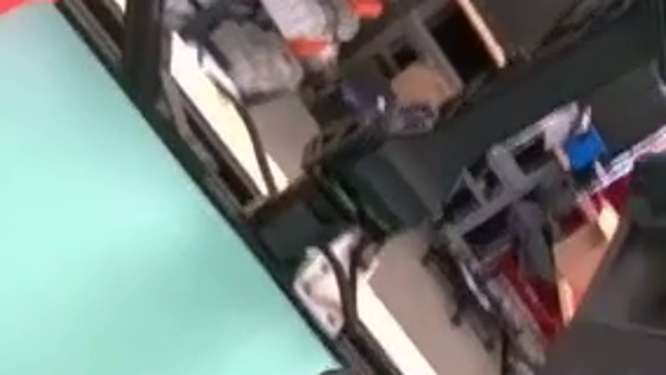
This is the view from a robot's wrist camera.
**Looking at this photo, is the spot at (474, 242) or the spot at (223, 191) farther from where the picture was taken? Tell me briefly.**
Looks like the spot at (474, 242).

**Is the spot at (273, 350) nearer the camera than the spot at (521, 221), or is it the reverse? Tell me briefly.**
The spot at (273, 350) is closer to the camera.

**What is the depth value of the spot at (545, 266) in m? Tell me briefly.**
2.82 m, roughly.

